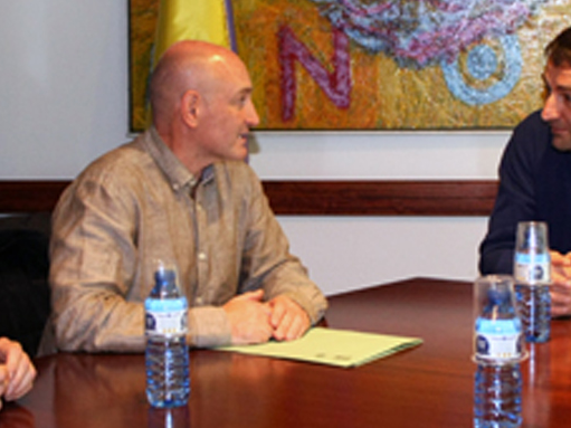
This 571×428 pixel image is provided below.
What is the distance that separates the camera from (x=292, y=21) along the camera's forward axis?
4.40 metres

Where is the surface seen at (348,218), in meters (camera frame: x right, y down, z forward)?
(0.24, 0.02, 4.45)

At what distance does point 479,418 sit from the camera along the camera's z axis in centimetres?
169

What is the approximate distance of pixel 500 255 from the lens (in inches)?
119

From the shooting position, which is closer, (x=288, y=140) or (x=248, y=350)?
(x=248, y=350)

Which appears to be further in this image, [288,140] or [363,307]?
[288,140]

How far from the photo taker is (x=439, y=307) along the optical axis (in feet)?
8.96

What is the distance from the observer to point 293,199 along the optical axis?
4.48 m

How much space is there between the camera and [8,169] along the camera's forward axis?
4916 millimetres

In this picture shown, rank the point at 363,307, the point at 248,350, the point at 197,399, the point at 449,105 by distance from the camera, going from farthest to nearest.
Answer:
1. the point at 449,105
2. the point at 363,307
3. the point at 248,350
4. the point at 197,399

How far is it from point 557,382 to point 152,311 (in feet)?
2.28

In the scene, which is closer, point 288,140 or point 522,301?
point 522,301

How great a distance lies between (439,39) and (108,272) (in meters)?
2.17

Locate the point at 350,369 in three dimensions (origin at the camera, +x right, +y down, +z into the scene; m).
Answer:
(0.12, 0.28, 2.09)

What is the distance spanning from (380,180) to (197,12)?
3.04 ft

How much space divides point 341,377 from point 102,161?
88 centimetres

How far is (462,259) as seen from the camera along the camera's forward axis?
14.2 ft

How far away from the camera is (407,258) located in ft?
14.5

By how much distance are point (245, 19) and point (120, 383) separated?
263cm

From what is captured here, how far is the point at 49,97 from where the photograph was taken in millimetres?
4817

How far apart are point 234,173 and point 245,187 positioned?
0.04 meters

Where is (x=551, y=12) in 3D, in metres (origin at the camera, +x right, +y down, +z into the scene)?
(0.96, -0.73, 4.11)

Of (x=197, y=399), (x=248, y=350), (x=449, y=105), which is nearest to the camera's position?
(x=197, y=399)
